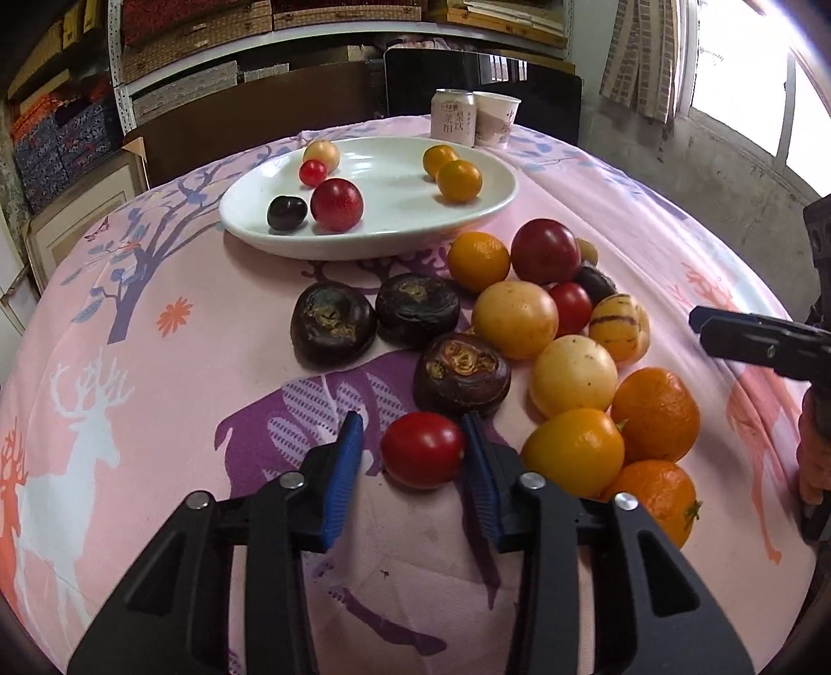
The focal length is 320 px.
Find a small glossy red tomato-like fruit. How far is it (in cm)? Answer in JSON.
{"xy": [422, 446], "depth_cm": 10.3}
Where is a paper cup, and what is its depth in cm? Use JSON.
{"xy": [494, 108], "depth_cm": 35.3}
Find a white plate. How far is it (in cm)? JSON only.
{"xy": [405, 209], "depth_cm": 24.7}
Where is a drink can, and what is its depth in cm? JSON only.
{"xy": [454, 106], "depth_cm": 34.2}
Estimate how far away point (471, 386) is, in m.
0.126
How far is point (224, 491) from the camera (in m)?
0.110
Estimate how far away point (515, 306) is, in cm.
14.2
